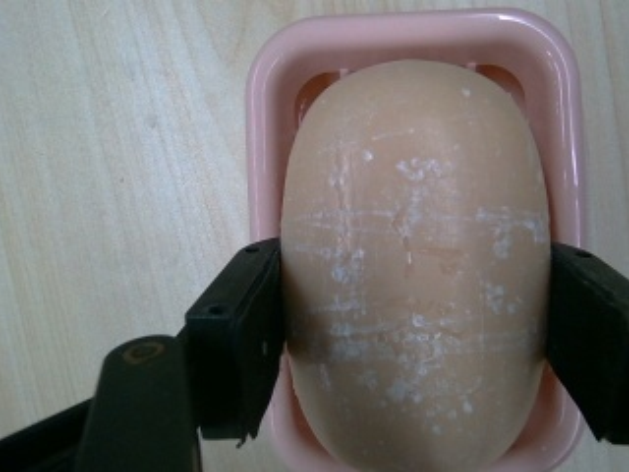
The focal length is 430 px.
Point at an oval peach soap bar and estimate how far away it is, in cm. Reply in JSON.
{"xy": [413, 233], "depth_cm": 7.2}
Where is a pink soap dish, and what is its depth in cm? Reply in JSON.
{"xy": [498, 42], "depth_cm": 10.6}
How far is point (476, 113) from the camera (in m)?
0.076
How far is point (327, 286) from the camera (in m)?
0.076
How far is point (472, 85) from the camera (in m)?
0.079
